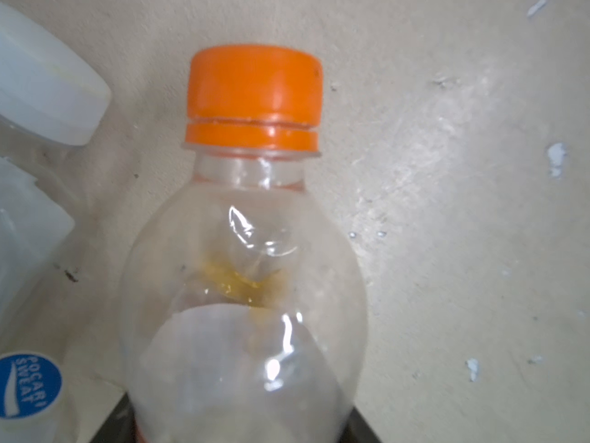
* **the blue cap located at <16, 385>-the white cap located at <21, 73> closer to camera:** The white cap.
* **the spot at <0, 23> distance from lens:** 5.8 cm.
* **lens-to-spot at <262, 28> distance:** 10.2 cm.
* **the spot at <562, 310> camera distance:** 14.1 cm.
* **more remote of the spot at <101, 54> and the spot at <507, 195>:** The spot at <507, 195>.
* **the spot at <485, 68> distance to camera:** 11.6 cm.
* **the spot at <326, 392> depth from viewpoint:** 7.1 cm.
